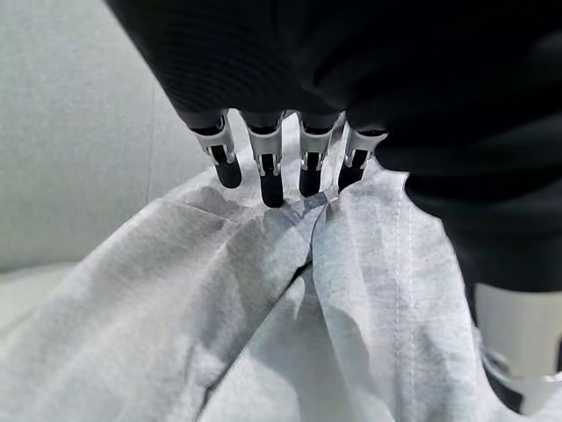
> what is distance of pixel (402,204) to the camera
15 cm
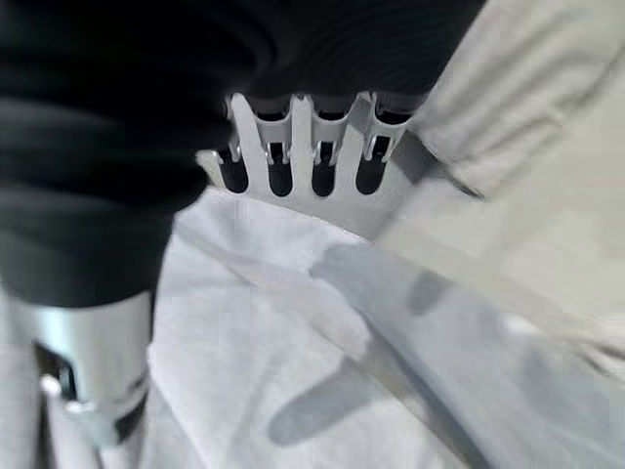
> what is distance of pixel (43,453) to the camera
13 cm
